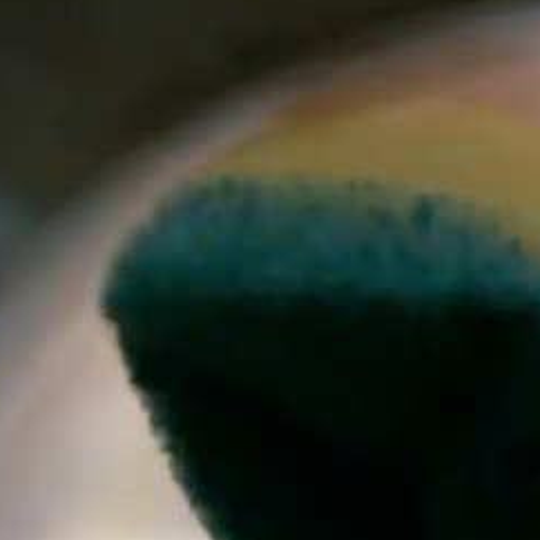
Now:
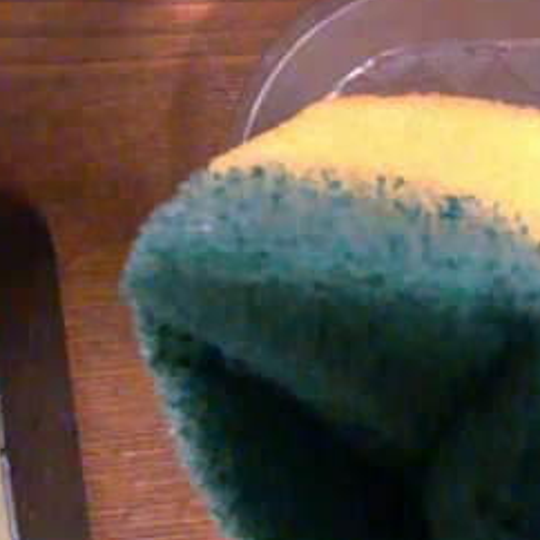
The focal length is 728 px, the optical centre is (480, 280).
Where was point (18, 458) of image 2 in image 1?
out of view
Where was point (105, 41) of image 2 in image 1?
out of view
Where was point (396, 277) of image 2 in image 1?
moved
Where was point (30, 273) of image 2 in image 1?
out of view
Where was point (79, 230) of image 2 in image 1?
out of view
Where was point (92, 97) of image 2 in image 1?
out of view
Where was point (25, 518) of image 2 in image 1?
out of view
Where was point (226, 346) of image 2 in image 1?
on the gripper
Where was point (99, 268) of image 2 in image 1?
out of view
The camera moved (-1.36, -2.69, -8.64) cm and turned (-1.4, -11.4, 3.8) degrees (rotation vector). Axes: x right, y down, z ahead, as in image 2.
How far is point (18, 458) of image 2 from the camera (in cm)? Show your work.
Match in image 1: out of view, so can't triangulate
Estimated depth ≈ 15.5 cm
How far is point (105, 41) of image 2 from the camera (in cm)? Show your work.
Match in image 1: out of view, so can't triangulate
Estimated depth ≈ 16.8 cm
